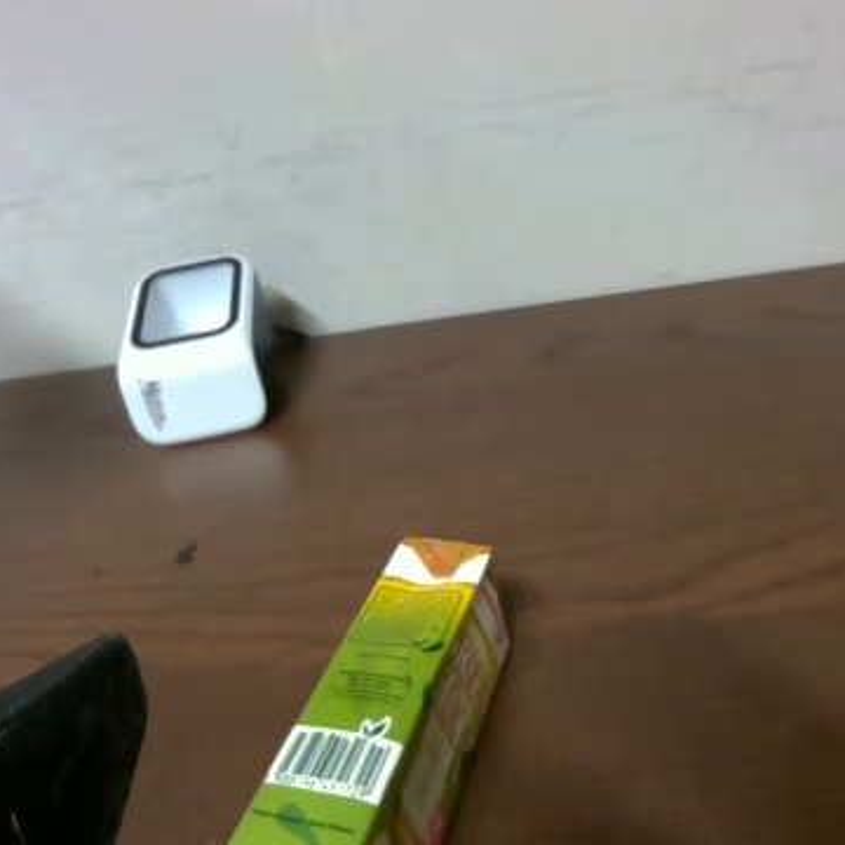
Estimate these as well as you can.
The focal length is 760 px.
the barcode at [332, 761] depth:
218 millimeters.
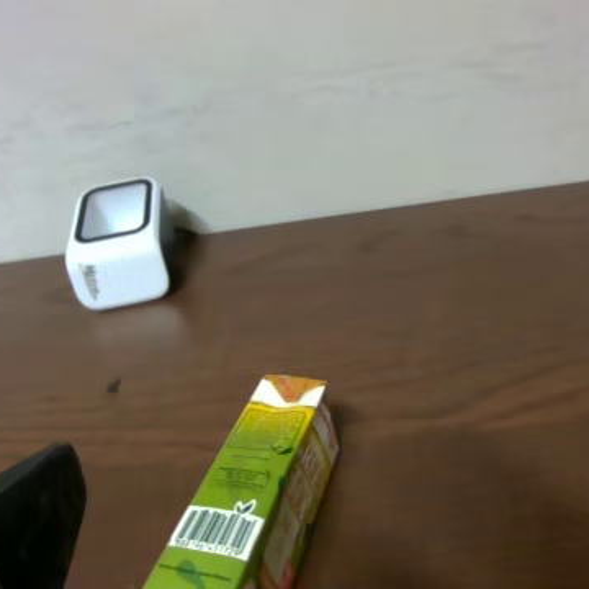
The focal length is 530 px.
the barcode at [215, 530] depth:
218 millimeters.
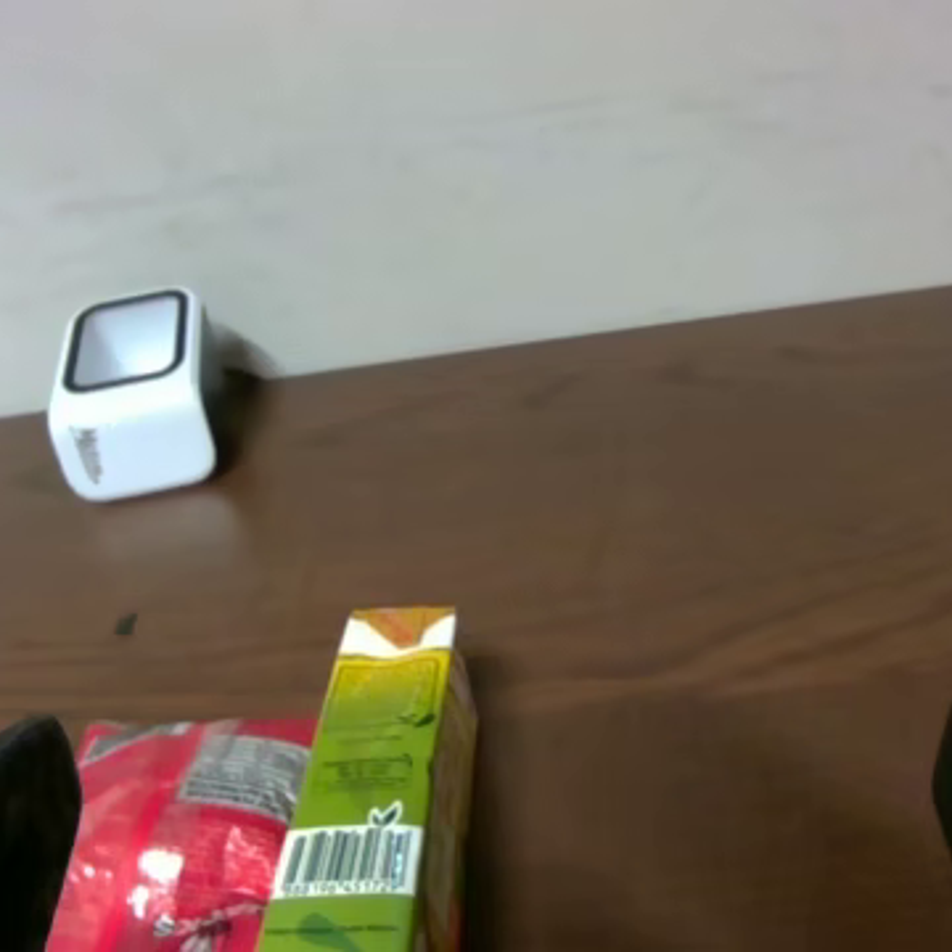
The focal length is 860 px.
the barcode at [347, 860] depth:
215 millimeters.
